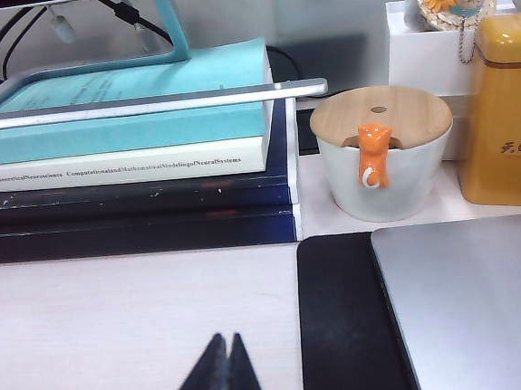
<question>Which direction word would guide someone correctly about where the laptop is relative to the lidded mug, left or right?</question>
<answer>right</answer>
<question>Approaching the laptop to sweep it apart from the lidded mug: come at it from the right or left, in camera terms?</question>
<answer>left</answer>
